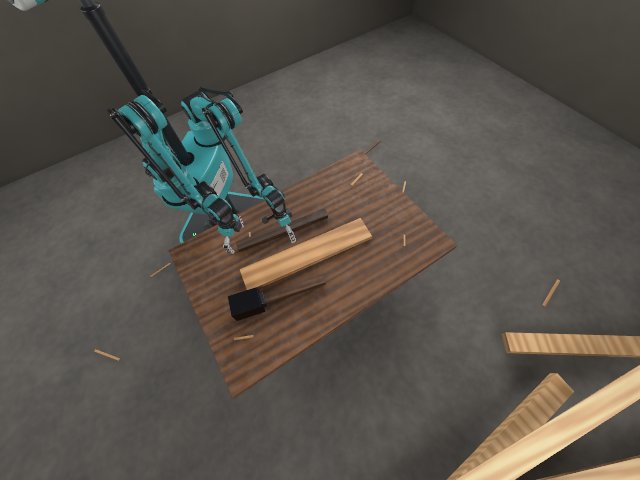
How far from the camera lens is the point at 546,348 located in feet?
5.18

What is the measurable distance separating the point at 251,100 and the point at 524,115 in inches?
97.11

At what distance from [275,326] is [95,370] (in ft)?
3.99

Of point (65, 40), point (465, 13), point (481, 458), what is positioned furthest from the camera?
point (465, 13)

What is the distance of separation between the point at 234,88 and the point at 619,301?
346.1 centimetres

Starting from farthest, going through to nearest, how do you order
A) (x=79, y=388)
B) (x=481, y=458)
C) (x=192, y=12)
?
(x=192, y=12)
(x=79, y=388)
(x=481, y=458)

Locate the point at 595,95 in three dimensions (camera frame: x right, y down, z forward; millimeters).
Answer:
(2228, -1169, 2409)

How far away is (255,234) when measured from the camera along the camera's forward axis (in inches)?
65.02

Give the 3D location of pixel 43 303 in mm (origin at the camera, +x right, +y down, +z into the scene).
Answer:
(-1829, 420, 1970)

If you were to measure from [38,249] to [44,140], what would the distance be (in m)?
0.93

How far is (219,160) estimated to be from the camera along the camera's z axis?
1499mm

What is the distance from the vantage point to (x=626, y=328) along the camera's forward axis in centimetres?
171.0

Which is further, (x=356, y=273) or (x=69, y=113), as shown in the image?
(x=69, y=113)

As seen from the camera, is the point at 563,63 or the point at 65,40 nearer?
the point at 65,40

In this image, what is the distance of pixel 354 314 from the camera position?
1410 mm

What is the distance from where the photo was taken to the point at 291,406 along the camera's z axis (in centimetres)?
160.8

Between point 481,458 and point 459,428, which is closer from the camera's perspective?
point 481,458

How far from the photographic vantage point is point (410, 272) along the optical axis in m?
1.50

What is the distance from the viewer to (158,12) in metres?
2.22

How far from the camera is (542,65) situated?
8.594ft

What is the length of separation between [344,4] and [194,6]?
147.6cm

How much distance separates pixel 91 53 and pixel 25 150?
3.199 ft

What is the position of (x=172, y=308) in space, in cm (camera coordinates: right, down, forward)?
(-94.5, 43.9, 190.8)
